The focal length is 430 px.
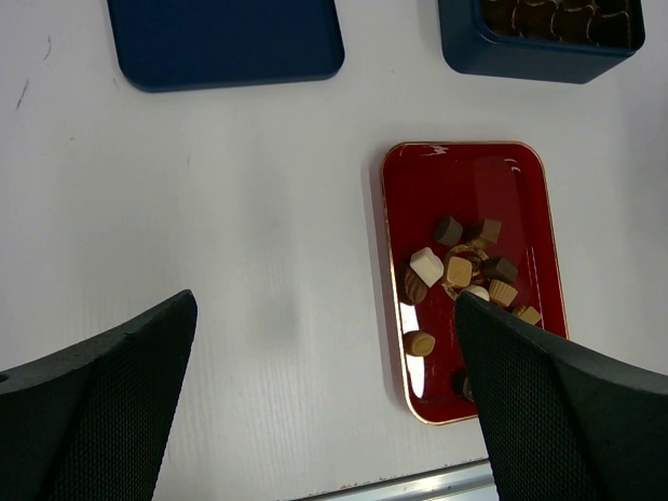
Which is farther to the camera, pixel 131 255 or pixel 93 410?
pixel 131 255

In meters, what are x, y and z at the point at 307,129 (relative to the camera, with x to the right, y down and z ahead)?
(-0.023, -0.105, 0.365)

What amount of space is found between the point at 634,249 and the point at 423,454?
0.307m

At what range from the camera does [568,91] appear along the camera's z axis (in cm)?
44.2

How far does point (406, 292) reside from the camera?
355 mm

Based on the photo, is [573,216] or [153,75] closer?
[153,75]

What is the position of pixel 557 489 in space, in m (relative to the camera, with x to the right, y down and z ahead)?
(0.045, 0.048, 0.085)

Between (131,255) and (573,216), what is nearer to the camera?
(131,255)

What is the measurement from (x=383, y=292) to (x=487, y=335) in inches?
9.65

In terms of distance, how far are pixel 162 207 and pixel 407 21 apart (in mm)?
286

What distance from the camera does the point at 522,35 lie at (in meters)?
0.382

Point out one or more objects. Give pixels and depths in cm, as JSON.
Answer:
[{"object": "tray", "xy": [463, 162], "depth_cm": 39.8}]

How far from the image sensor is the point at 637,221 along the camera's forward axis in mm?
446

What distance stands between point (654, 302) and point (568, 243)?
4.78 inches

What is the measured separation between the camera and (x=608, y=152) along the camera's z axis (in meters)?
0.447

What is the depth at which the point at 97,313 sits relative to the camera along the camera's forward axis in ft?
1.013

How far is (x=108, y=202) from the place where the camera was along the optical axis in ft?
1.046

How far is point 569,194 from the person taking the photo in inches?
16.84
